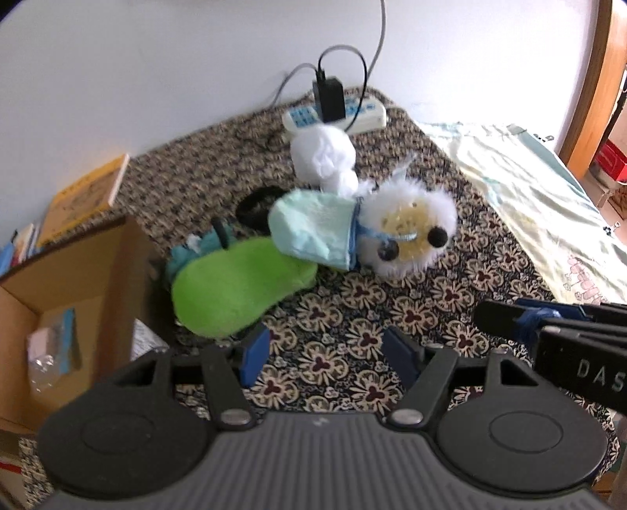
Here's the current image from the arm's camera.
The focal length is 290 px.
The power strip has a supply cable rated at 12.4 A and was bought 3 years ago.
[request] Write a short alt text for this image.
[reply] Black gripper in front of plush items on a dark floral cloth.
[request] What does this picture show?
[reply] A robot gripper is held over a flower-patterned cloth with soft toys, a power strip and an open cardboard box on or beside it.
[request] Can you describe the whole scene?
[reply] A surface covered with a dark floral cloth stands against a pale wall, with a green plush item and a fluffy white one near the middle. A white power strip with a black plug sits at the back, and an open cardboard box is on the left. Black gripper parts fill the bottom of the view, and a light printed cloth lies to the right.
[request] What's the depth of the point near 353,326 in this frame? Use a full sentence.
[reply] Seen from the camera, the point near 353,326 lies at a depth of 266 mm.
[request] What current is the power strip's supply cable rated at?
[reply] The power strip's supply cable is rated at 12.4 A.
[request] How far off is the spot at pixel 534,383 from whoever took this picture? Use a full sentence.
[reply] The range from the camera to the spot at pixel 534,383 is 64 mm.
